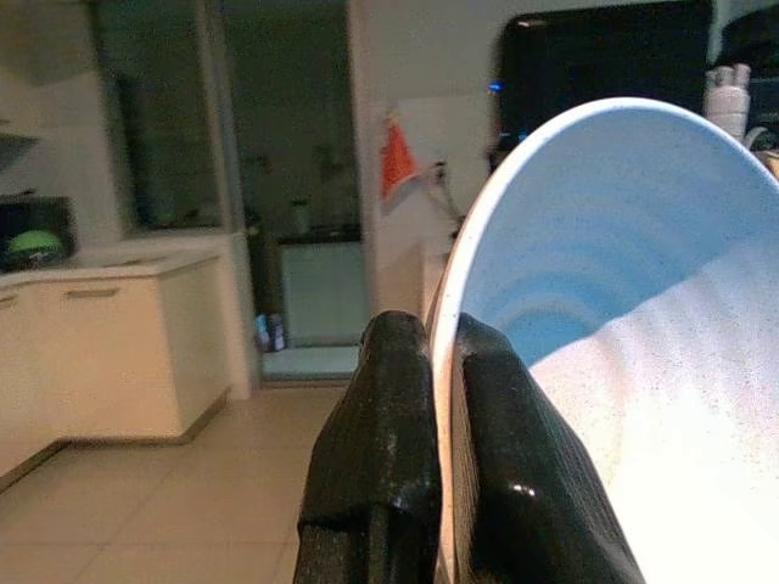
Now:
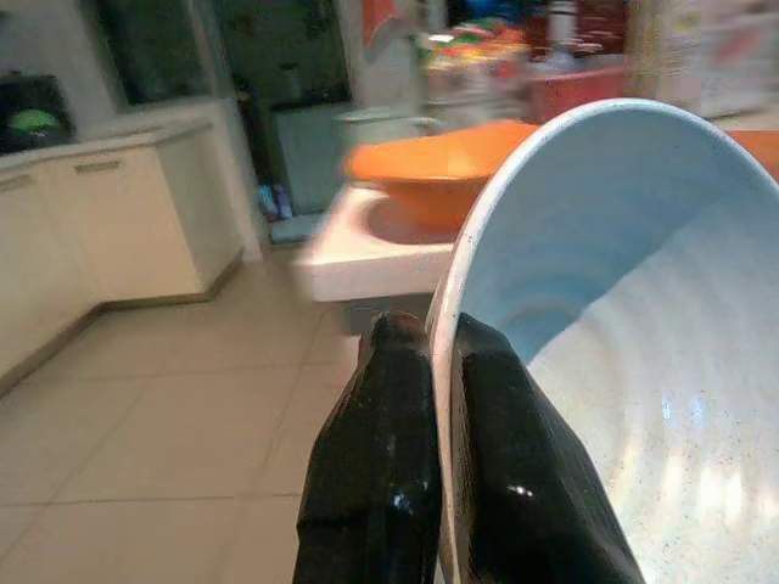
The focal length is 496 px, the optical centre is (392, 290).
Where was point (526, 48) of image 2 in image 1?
hidden
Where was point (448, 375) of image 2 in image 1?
moved
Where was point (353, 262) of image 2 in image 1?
out of view
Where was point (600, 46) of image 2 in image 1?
hidden
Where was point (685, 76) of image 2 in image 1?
out of view
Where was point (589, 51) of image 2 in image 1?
hidden
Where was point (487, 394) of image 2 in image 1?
on the gripper
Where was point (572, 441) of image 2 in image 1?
on the gripper
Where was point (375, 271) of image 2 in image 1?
out of view
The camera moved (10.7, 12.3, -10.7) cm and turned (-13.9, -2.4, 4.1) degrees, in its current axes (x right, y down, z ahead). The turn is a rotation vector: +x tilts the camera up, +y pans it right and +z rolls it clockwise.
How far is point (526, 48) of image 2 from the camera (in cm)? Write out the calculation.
In image 1: hidden, so can't triangulate
Depth by eye ≈ 71.0 cm
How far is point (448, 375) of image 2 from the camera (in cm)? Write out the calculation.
In image 1: it moved, so can't triangulate
Depth by eye ≈ 8.0 cm
